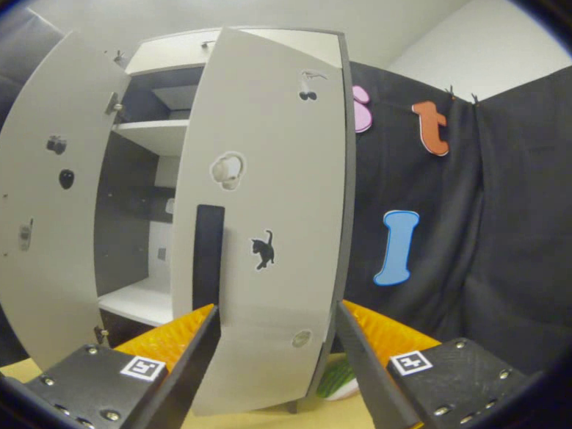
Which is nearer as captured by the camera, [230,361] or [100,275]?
[230,361]

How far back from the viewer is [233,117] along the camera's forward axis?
0.892 feet

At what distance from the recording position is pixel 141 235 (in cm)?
59.6

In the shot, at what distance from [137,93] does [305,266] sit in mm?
586

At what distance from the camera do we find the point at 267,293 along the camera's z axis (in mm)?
317

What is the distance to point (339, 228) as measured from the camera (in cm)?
37.4

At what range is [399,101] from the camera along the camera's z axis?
802 millimetres

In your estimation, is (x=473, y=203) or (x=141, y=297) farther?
(x=473, y=203)

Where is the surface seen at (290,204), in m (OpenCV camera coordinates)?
(0.006, -0.016, 0.327)

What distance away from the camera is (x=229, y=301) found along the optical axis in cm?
29.2

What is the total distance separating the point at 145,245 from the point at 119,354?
0.67 meters

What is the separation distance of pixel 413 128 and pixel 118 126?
3.285 ft

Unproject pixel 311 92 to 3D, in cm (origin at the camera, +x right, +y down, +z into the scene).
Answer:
(4.4, -22.3, 33.5)

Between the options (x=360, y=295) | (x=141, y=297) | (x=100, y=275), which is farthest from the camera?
(x=360, y=295)

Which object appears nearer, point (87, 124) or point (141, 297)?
point (87, 124)

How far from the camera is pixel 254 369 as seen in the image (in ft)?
1.04

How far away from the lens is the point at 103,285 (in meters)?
0.41

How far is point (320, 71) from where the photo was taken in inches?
13.59

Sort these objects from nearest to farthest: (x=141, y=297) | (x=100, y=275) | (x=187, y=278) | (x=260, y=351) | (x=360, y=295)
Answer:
(x=187, y=278), (x=260, y=351), (x=100, y=275), (x=141, y=297), (x=360, y=295)

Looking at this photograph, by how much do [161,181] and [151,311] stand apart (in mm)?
438

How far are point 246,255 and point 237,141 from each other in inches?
6.55

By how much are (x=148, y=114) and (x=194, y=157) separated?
0.43m

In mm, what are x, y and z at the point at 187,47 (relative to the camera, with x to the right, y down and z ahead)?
(-223, -443, 380)
